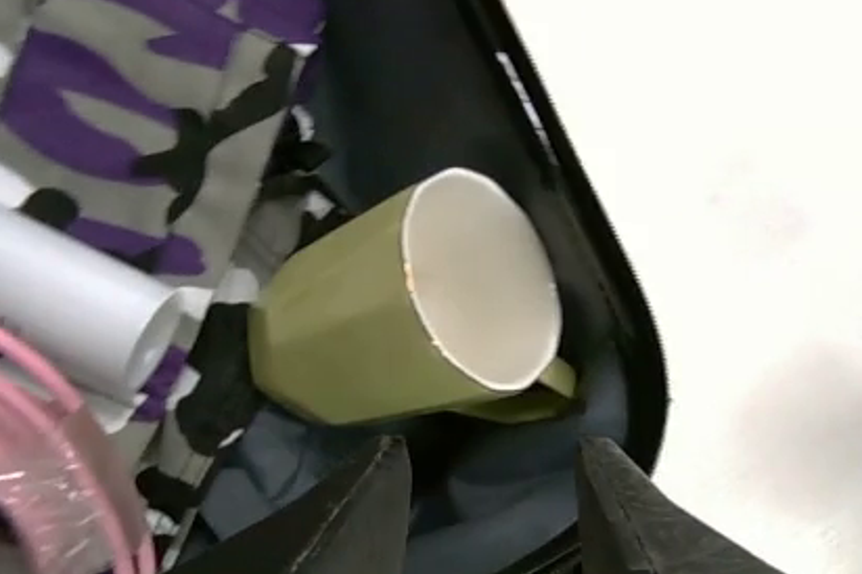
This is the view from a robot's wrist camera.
Told to pick the object farther right in the photo, which should the robot choose: the green cup or the white roll? -> The green cup.
Sliding the green cup straight sideways in the image until it meets the white roll, which direction would it travel: right or left? -> Left.
If the camera had to dodge the purple camouflage cloth at 76,78, which way should it dodge, left or right? -> Right.
